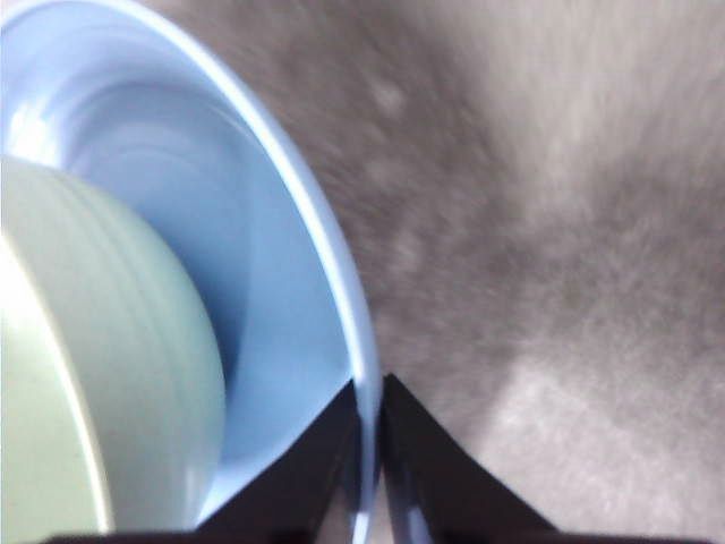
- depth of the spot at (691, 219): 4.3 in
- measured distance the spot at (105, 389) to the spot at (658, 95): 5.0 in
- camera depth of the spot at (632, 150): 4.4 in
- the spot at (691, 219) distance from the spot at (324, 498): 3.7 in
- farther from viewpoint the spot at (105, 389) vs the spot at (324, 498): the spot at (105, 389)
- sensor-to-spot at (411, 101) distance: 5.4 in
